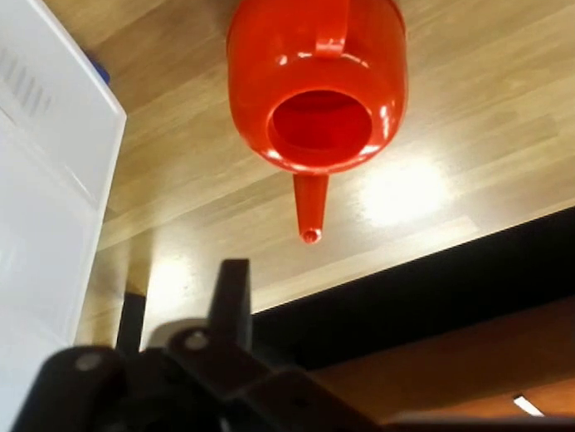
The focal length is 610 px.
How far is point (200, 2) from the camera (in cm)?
38.5
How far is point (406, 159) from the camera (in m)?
0.498
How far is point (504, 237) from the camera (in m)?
1.997
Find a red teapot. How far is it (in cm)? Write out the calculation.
Position in the image: (272, 73)
Opposite edges: (239, 132), (406, 33)
Size in the image = √((406 − 239)² + (132 − 33)²) = 194 px
Actual size ≈ 11.3 cm
Distance from the camera = focal length × actual size / size in the image = 610 × 11.3 / 194 = 35.5 cm
